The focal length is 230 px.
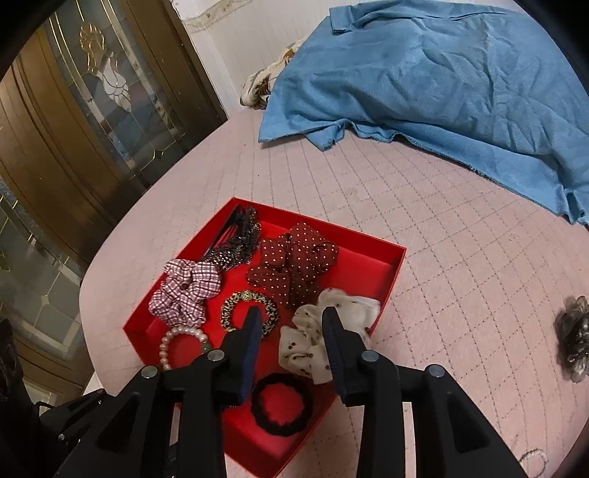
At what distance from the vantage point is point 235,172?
0.42 m

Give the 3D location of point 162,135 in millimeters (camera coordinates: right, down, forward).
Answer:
(-572, -531, 790)

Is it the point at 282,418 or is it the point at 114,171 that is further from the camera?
the point at 114,171

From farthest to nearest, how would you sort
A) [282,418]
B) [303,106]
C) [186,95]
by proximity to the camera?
[186,95]
[303,106]
[282,418]

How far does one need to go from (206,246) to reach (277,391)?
0.21 m

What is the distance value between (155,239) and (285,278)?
0.30m

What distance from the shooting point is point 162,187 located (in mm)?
523

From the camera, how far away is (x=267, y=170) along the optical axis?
39.5cm

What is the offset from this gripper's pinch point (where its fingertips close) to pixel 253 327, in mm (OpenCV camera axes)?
(-18, -3, -29)

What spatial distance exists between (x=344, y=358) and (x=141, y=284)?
13.62 inches

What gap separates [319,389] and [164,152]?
41.91 inches

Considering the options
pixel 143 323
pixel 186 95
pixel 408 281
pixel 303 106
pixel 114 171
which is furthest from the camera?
pixel 186 95

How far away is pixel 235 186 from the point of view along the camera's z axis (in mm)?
391

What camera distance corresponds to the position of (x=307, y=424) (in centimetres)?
14.6

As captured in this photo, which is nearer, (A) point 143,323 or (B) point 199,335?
(B) point 199,335

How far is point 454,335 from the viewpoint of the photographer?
6.30 inches

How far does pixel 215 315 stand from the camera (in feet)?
0.76

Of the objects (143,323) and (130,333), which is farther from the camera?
(143,323)

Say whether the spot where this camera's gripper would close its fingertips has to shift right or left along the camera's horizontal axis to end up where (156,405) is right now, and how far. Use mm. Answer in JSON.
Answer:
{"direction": "left", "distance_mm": 45}

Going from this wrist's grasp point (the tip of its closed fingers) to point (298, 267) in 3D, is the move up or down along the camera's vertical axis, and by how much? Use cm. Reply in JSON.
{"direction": "up", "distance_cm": 2.4}

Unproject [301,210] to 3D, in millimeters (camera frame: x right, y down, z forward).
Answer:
(15, -60, 306)

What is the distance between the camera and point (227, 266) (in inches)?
10.17

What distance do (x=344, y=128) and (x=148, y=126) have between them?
84.1cm

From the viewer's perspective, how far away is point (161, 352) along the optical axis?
0.690 feet

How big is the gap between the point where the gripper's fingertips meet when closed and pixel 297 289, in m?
0.08

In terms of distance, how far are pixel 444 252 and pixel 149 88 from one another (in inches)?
44.54

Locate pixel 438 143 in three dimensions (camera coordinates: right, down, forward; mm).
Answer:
(268, -201, 308)
